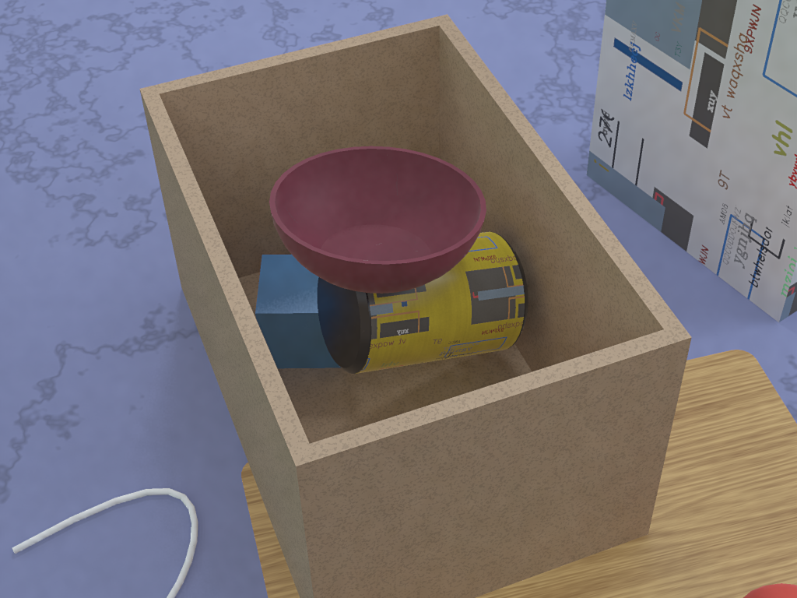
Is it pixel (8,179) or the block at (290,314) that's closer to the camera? the block at (290,314)
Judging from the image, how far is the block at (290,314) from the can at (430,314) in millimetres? approx. 102 millimetres
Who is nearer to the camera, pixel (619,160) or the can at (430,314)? the can at (430,314)
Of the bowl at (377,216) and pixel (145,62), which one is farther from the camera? pixel (145,62)
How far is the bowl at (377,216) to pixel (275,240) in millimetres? approx. 142 millimetres
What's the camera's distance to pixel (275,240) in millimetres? approx. 858 millimetres
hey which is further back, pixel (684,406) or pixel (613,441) pixel (684,406)
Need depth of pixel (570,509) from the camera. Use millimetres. approx. 667 millimetres
